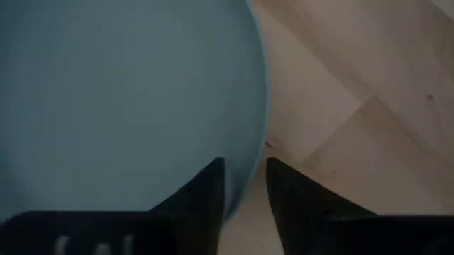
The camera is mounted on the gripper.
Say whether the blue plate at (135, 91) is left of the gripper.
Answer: yes
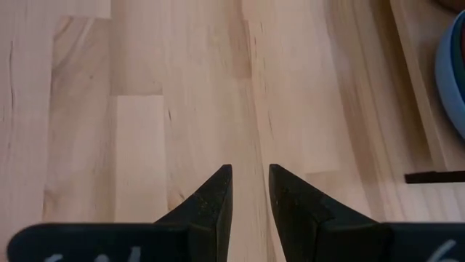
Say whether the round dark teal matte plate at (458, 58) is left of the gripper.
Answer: no
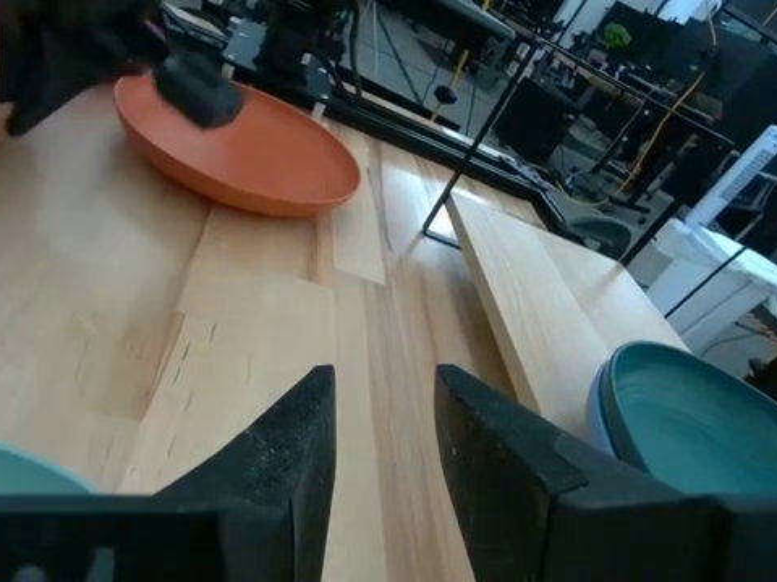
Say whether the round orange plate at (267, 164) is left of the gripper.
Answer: yes
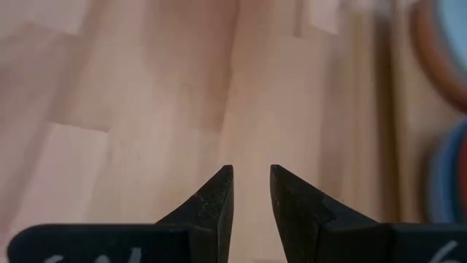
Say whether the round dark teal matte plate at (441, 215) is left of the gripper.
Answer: no
